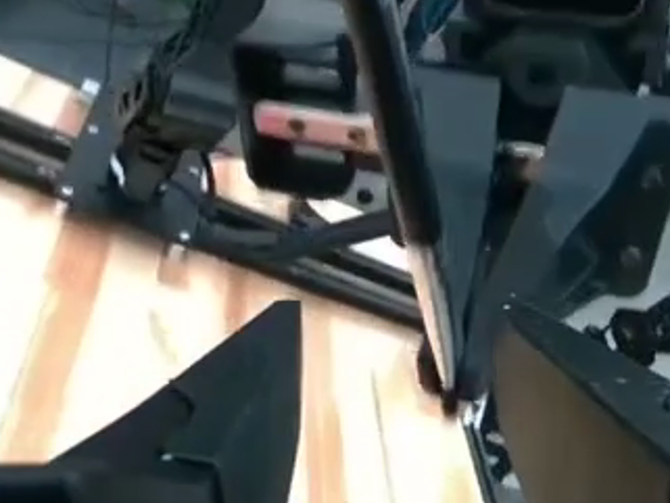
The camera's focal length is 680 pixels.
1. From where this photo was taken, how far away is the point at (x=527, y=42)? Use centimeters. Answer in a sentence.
The camera is separated from the point at (x=527, y=42) by 17.5 centimeters.
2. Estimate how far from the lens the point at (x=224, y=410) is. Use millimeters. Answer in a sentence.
The camera is separated from the point at (x=224, y=410) by 69 millimeters.
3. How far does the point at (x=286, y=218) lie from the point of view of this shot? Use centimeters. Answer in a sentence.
The range from the camera to the point at (x=286, y=218) is 74.7 centimeters.
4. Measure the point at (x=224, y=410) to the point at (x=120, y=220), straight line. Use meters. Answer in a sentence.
Going straight from the point at (x=224, y=410) to the point at (x=120, y=220) covers 0.575 meters.
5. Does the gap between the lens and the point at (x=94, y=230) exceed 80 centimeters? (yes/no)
no
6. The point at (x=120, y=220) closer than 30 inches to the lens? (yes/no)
yes
